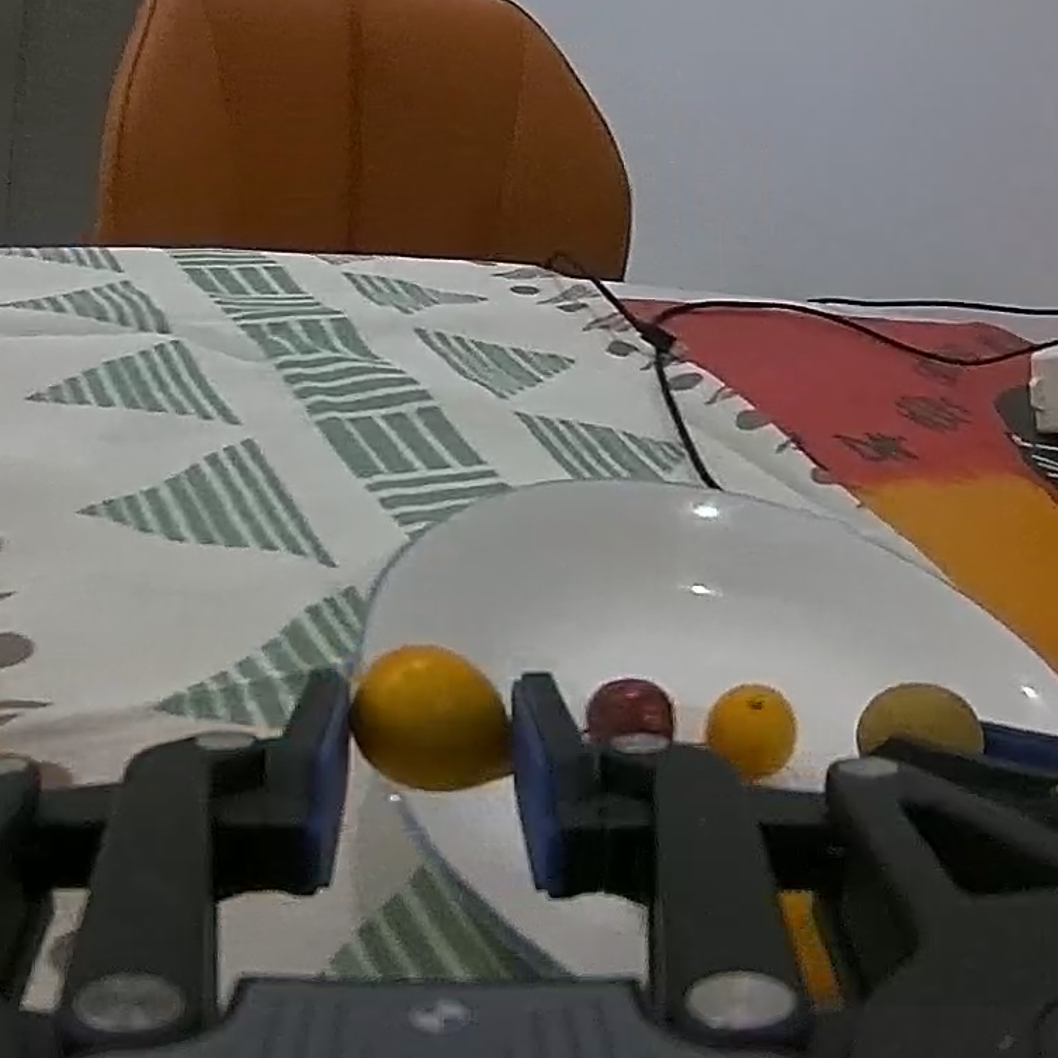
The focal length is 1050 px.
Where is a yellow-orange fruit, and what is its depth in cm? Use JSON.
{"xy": [430, 717], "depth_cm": 13.6}
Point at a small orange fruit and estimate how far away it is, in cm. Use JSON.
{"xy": [750, 728], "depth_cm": 24.2}
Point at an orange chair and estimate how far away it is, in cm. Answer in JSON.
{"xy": [357, 117], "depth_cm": 82.9}
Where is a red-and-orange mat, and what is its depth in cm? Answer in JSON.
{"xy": [940, 426], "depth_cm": 55.7}
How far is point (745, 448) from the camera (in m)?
0.434
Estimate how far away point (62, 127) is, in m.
1.552
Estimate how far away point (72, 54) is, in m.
1.504
